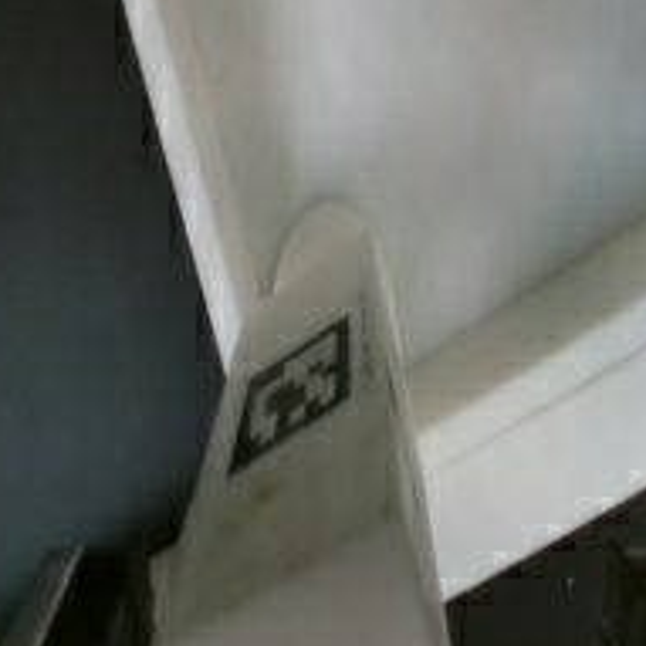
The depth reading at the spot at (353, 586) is 61 millimetres.
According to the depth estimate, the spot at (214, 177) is 133 millimetres from the camera.
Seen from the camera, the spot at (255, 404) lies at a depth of 92 millimetres.
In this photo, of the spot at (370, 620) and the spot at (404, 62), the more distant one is the spot at (404, 62).
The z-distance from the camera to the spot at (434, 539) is 137 millimetres.
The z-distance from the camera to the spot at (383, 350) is 84 millimetres.
